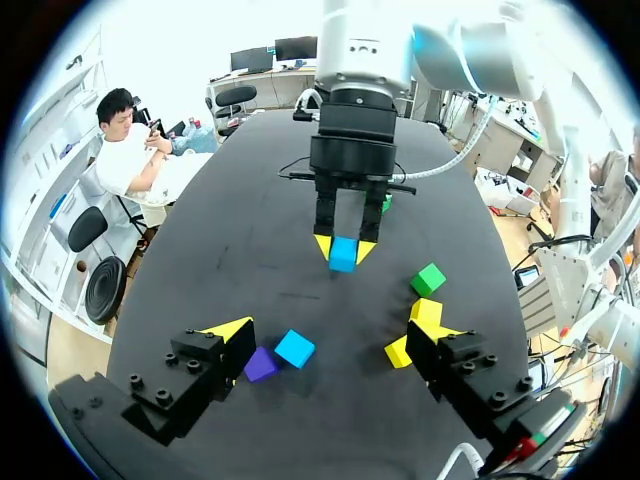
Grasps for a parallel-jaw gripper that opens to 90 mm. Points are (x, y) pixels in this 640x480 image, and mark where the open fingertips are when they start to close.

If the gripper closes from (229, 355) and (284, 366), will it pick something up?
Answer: No

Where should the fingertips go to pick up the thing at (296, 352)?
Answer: [[278, 338], [318, 364]]

